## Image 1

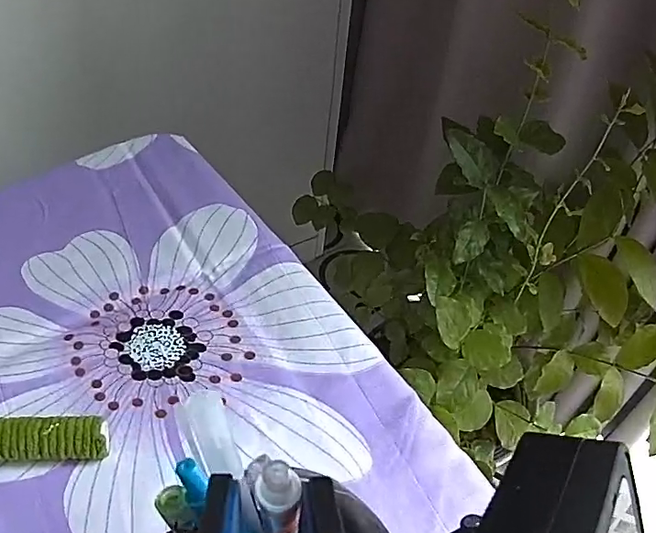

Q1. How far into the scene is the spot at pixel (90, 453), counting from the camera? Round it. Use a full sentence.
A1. The z-distance from the camera to the spot at pixel (90, 453) is 24 cm.

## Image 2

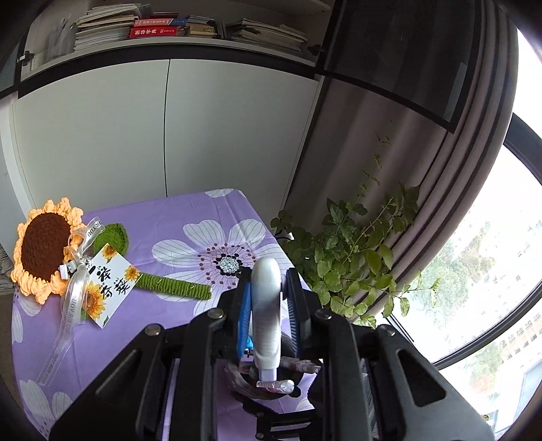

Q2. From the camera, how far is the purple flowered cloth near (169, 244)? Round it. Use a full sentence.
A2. In this image, the depth of the purple flowered cloth near (169, 244) is roughly 34 cm.

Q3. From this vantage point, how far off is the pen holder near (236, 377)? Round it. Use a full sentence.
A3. The distance between the lens and the pen holder near (236, 377) is 14 cm.

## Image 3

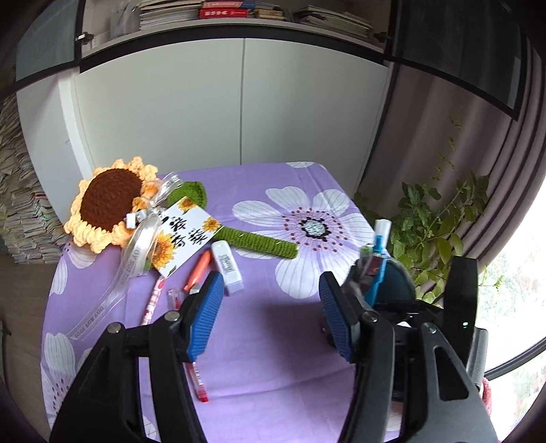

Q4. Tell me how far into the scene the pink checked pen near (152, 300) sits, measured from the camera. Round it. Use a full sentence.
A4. The pink checked pen near (152, 300) lies at roughly 21 cm from the camera.

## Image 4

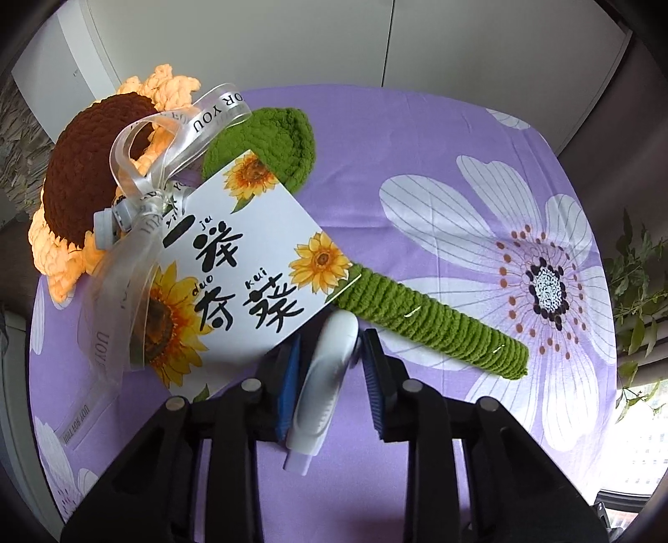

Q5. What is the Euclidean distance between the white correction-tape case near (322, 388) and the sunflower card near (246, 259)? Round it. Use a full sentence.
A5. Between the white correction-tape case near (322, 388) and the sunflower card near (246, 259), the distance is 6 cm.

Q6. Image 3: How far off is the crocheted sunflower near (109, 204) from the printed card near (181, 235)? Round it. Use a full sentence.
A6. The distance of the printed card near (181, 235) from the crocheted sunflower near (109, 204) is about 13 cm.

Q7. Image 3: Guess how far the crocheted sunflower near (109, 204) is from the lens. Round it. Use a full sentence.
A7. From the lens, the crocheted sunflower near (109, 204) is about 24 cm away.

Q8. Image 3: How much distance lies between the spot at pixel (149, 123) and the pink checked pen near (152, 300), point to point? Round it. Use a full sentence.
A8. The segment joining the spot at pixel (149, 123) and the pink checked pen near (152, 300) has a length of 51 cm.

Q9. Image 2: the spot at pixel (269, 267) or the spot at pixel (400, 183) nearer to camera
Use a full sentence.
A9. Between the spot at pixel (269, 267) and the spot at pixel (400, 183), the one more in the foreground is the spot at pixel (269, 267).

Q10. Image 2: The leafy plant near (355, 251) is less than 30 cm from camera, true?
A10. No.

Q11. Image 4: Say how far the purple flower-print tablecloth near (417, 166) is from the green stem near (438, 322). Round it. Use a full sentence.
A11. The straight-line distance between the purple flower-print tablecloth near (417, 166) and the green stem near (438, 322) is 12 cm.

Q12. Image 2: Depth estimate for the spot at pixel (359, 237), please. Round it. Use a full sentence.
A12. The spot at pixel (359, 237) has a depth from the camera of 52 cm.

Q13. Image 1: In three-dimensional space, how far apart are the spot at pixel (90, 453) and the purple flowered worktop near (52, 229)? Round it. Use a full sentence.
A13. A string stretched from the spot at pixel (90, 453) to the purple flowered worktop near (52, 229) would measure 19 cm.

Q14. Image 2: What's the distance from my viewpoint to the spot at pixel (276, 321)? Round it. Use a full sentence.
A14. The spot at pixel (276, 321) sits 11 cm from the camera.

